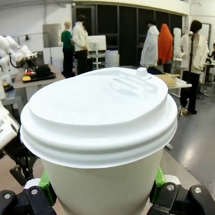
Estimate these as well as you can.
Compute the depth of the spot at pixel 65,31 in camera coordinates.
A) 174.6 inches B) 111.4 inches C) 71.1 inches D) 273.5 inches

A

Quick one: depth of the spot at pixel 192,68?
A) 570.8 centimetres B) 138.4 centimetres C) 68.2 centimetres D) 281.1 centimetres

D

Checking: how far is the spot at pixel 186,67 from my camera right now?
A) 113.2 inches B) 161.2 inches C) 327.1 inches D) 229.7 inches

A

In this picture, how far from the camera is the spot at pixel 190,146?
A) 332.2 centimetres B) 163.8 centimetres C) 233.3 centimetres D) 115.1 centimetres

C

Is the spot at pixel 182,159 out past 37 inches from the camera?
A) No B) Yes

B

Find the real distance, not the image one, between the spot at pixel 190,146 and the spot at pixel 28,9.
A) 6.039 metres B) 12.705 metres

A

